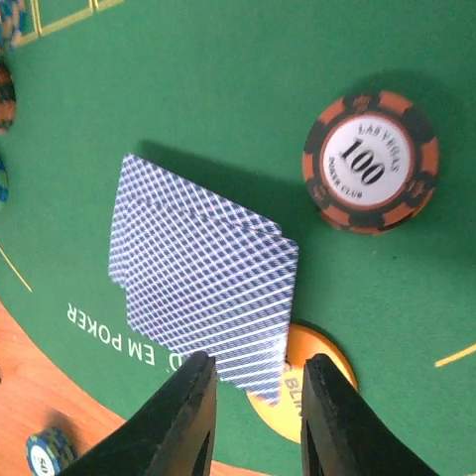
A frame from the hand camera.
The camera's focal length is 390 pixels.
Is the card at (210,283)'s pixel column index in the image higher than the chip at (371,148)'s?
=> no
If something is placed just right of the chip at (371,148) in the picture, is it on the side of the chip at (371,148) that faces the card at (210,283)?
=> no
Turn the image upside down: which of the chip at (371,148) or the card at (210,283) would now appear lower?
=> the chip
